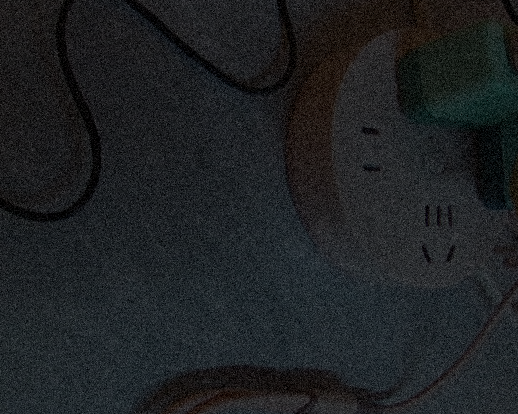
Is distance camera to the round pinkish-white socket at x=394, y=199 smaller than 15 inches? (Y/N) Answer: Y
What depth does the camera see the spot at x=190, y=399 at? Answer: It's about 7.0 inches away.
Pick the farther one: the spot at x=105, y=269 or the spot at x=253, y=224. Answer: The farther one is the spot at x=253, y=224.
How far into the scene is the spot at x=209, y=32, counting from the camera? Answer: It's 7.6 inches away.
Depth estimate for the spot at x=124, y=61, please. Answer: 6.9 inches.
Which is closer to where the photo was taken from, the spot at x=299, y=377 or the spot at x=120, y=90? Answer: The spot at x=120, y=90, by the look of it.
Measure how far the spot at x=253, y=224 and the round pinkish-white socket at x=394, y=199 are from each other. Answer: Best guess: 2.0 inches.
